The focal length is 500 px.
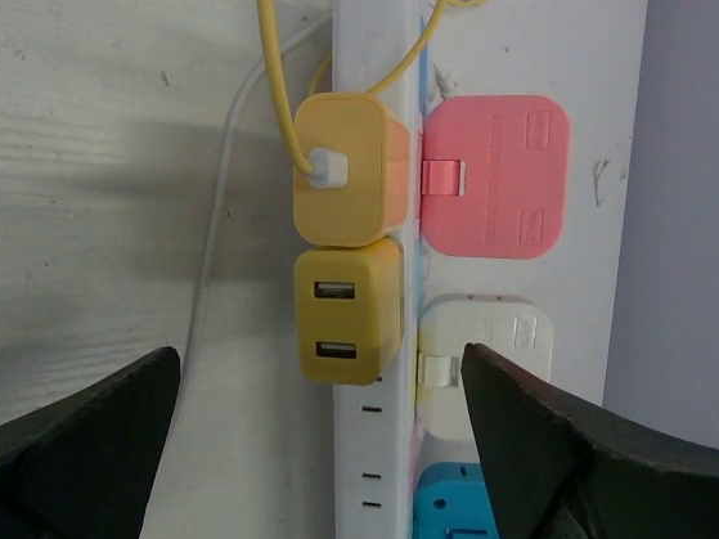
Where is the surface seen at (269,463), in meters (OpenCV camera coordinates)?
(-0.042, 0.091, 0.233)

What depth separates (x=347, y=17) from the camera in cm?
17.8

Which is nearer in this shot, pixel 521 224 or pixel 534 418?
pixel 534 418

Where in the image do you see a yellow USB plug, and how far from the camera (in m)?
(344,311), 0.152 m

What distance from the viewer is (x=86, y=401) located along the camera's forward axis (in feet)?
0.330

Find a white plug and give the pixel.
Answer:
[488, 338]

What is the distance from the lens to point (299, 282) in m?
0.153

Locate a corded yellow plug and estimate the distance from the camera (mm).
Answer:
(347, 189), 150 mm

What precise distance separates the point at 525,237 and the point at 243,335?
12.5cm

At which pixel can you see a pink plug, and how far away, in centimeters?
(493, 176), 20.6 centimeters

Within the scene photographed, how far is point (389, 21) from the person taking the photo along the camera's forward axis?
176 mm

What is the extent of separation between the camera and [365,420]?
201 mm

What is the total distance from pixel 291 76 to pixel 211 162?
0.179ft

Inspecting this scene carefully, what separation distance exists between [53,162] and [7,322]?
0.051m

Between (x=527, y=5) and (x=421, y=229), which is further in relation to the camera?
(x=527, y=5)

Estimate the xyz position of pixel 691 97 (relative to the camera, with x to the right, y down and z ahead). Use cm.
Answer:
(36.7, -19.1, 55.6)

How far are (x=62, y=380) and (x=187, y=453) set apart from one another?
60 mm

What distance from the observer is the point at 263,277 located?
0.714ft

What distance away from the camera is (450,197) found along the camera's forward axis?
20.9 centimetres

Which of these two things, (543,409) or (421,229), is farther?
(421,229)

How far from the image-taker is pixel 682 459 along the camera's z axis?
6.7 cm
